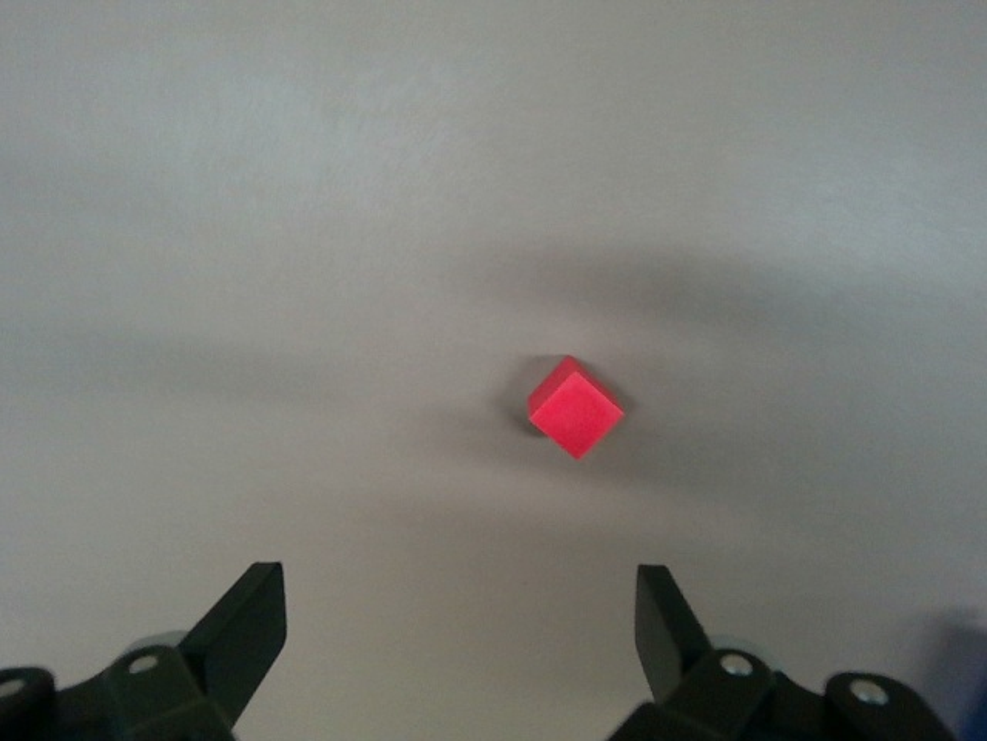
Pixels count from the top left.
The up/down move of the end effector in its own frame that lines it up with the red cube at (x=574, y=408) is 0.036 m up.
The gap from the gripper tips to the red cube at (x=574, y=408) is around 0.142 m.
